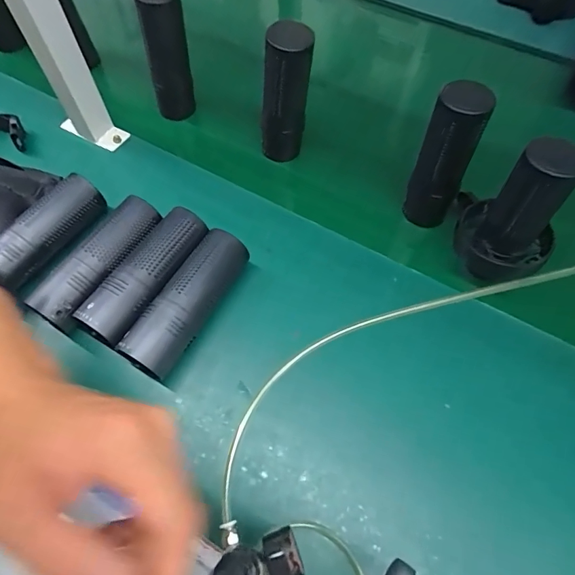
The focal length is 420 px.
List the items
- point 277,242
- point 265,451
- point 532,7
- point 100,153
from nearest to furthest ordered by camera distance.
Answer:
point 265,451
point 277,242
point 100,153
point 532,7

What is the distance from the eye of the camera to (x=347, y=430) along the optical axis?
1.351 feet

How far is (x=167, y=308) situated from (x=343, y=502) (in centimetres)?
24.6

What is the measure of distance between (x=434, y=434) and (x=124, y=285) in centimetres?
34.4

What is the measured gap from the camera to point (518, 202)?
405mm

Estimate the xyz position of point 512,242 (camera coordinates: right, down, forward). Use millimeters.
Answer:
(237, -47, 442)

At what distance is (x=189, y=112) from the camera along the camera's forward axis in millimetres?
642

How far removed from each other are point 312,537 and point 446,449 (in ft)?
0.501

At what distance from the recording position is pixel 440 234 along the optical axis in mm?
536

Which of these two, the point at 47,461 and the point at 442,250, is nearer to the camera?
the point at 47,461

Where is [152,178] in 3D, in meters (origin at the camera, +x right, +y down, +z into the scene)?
(-0.180, -0.145, 0.557)

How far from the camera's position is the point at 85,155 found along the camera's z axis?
0.583 m

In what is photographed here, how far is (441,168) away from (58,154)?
0.506 metres

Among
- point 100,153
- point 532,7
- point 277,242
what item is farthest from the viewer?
point 532,7

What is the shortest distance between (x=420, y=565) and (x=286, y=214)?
1.278 ft

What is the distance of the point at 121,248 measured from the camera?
0.450 metres

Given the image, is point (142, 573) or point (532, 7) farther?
point (532, 7)

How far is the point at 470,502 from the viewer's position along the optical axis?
394 millimetres

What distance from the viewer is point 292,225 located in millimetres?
522

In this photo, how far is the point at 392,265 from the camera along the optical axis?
1.638ft

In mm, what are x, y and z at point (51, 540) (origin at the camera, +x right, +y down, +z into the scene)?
(-88, 94, 154)

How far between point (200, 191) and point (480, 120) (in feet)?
1.089
